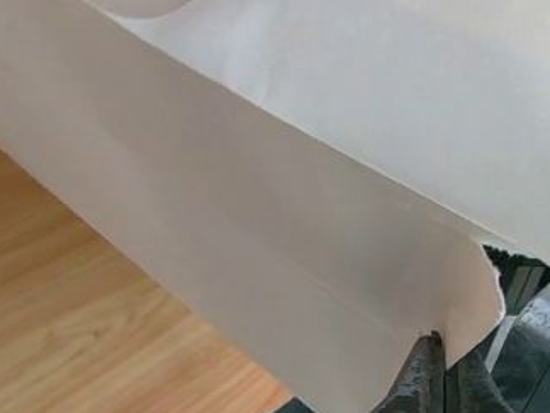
depth from camera for point (53, 94)
[1] 0.600 m
[2] 0.196 m
[3] 0.343 m
-> 2
For point (403, 230) and point (101, 36), which is farther from the camera?
[1] point (101, 36)
[2] point (403, 230)
-> 1
What's the camera's distance to point (44, 296)?
[1] 0.500 m
[2] 0.335 m
[3] 0.748 m
[4] 1.118 m
-> 2
Could you tell me how far apart point (53, 94) and point (224, 53) really are?
[1] 0.073 m
[2] 0.034 m
[3] 0.050 m
-> 1
Find which of point (224, 53) and point (420, 153) lies farther from the camera.
[1] point (420, 153)
[2] point (224, 53)
-> 2
